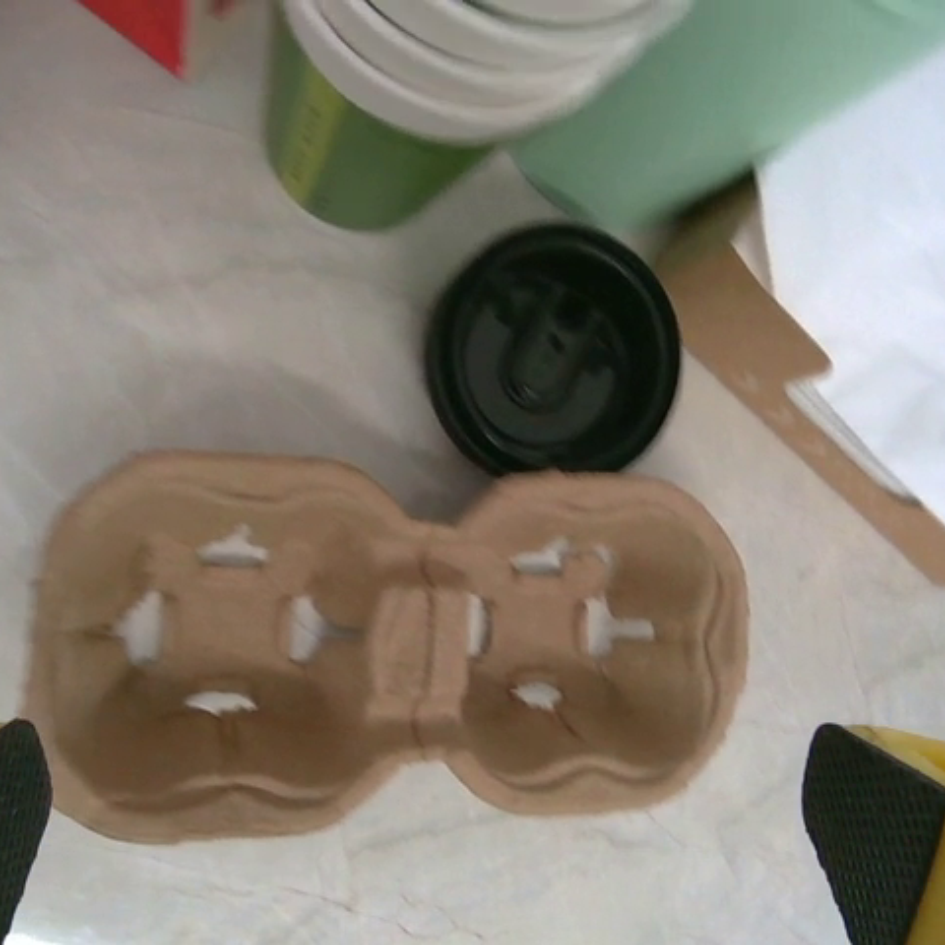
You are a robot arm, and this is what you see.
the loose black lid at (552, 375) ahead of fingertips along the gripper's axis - 198 mm
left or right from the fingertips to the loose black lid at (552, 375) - right
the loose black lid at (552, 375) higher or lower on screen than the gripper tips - higher
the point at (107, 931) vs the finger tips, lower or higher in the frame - lower
